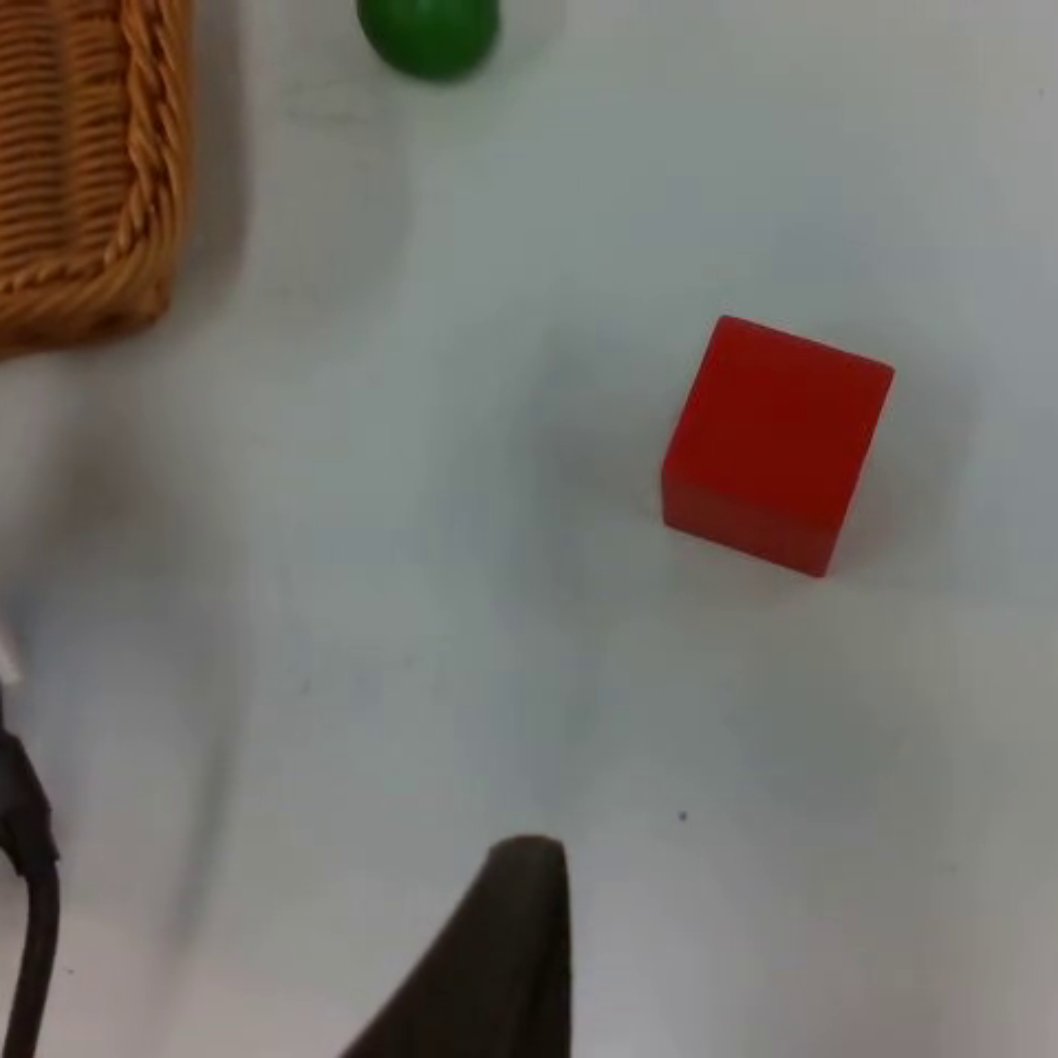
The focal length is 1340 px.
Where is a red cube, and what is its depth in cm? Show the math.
Pixel: (774, 430)
Edges: (735, 546), (806, 340)
Size in the image = sqrt((806 - 735)**2 + (546 - 340)**2) = 218 px
True size ~ 6.1 cm
Distance = focal length * true size / size in the image = 1340 * 6.1 / 218 = 37.5 cm
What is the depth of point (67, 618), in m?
0.388
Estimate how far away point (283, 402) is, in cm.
40.6
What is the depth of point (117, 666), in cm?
38.3
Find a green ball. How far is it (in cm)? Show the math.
Pixel: (426, 38)
Edges: (369, 40), (494, 40)
Size in the image = 494 - 369 = 125 px
True size ~ 3.9 cm
Distance = focal length * true size / size in the image = 1340 * 3.9 / 125 = 41.8 cm
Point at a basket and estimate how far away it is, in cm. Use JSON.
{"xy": [54, 98], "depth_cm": 42.3}
